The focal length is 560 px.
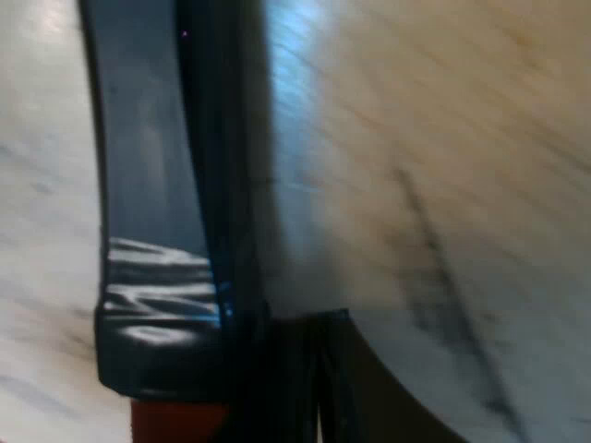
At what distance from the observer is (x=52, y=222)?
11.5cm

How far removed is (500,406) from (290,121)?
72mm

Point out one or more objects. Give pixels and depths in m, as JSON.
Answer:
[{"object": "dark handle", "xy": [152, 203], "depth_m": 0.083}]

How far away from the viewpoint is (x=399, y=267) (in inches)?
4.28

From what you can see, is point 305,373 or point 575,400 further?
point 575,400

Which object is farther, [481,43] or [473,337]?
[473,337]

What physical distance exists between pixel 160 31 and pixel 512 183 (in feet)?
0.208

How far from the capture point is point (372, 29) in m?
0.093

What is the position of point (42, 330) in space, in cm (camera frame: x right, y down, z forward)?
(-5.8, 2.2, 12.6)

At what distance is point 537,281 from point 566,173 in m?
0.021

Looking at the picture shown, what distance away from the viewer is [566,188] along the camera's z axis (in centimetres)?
9.9

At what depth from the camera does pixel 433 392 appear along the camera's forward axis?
0.387 ft

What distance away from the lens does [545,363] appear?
0.368 ft

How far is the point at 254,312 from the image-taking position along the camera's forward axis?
97 mm

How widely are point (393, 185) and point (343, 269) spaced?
0.064 ft

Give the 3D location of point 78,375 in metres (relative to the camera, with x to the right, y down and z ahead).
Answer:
(-0.051, 0.033, 0.129)

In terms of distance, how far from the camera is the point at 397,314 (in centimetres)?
11.2

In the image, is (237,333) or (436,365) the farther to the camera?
(436,365)
